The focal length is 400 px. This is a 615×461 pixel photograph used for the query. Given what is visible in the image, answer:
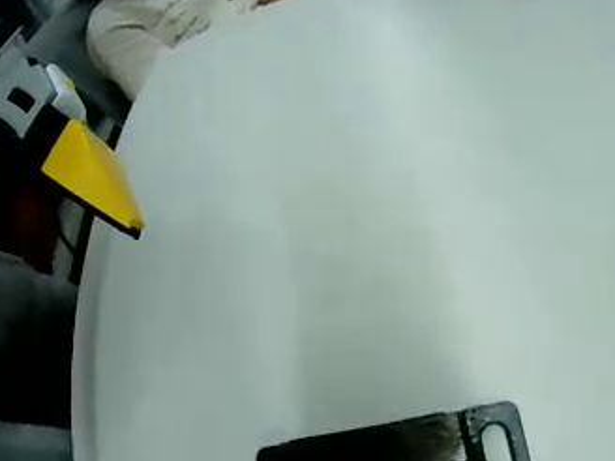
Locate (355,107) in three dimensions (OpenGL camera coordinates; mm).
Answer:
(32, 95, -296)

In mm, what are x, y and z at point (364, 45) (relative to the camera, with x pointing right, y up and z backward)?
(41, 173, -342)

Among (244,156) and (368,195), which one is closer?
(368,195)

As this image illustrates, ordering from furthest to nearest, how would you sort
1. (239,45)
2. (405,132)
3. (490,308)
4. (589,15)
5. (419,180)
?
(239,45), (589,15), (405,132), (419,180), (490,308)

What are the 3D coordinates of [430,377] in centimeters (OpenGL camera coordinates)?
(5.9, -7.2, -17.9)

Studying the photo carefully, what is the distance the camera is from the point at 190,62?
0.447 m

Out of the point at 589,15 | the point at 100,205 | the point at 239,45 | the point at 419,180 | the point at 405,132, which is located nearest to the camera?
the point at 100,205

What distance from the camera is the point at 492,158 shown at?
233 mm

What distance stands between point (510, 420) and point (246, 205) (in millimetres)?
216

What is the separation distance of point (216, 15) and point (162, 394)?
76.3cm

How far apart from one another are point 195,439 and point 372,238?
15.9 centimetres

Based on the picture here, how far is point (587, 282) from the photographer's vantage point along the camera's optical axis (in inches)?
6.80

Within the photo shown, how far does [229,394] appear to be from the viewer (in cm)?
21.4

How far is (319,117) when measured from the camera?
0.304m

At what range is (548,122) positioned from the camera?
9.23 inches

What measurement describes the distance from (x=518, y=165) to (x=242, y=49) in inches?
12.81

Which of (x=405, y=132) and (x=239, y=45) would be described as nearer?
(x=405, y=132)

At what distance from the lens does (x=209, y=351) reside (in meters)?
0.233

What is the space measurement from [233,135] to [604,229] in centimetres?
28.4

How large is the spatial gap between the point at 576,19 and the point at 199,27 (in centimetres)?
67.6

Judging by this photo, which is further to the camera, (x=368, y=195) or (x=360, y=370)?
(x=368, y=195)

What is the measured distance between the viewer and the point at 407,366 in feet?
0.611

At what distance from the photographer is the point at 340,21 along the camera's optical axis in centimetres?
38.2
